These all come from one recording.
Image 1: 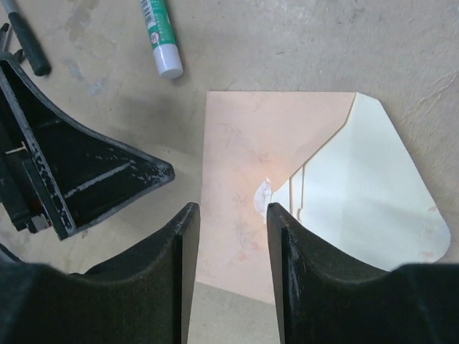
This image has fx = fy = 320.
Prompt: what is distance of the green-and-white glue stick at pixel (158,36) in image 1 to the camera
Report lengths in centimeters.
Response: 25.1

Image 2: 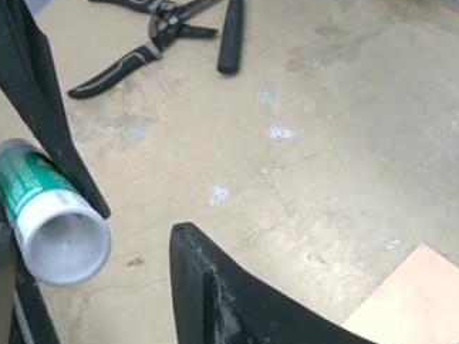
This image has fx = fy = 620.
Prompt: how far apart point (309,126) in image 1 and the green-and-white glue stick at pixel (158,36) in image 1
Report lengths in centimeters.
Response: 13.8

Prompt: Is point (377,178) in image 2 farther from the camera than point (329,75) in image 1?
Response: yes

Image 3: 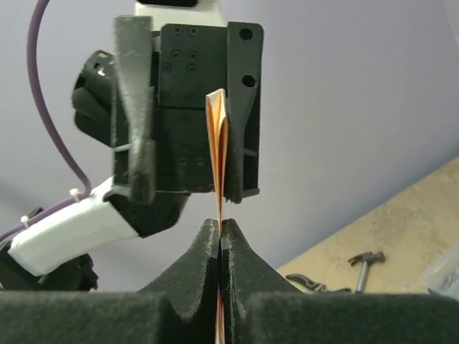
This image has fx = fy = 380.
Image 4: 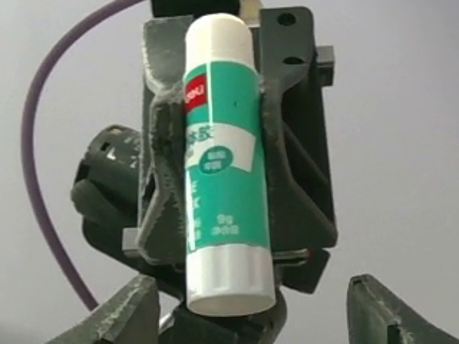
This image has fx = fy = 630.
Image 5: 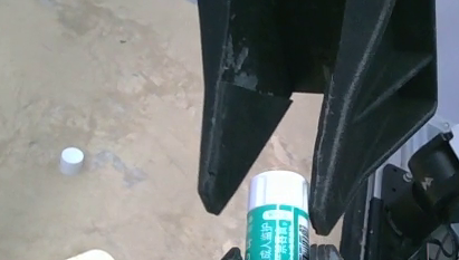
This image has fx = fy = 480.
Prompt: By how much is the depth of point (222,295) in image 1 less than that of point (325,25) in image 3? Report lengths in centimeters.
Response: 43.4

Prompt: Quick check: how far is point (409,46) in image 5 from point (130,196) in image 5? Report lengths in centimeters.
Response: 39.1

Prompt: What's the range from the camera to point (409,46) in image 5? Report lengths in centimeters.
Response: 16.7

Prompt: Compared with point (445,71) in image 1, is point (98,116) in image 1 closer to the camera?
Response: no

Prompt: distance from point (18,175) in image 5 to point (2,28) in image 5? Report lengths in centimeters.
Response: 20.8

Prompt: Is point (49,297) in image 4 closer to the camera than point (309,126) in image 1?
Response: no

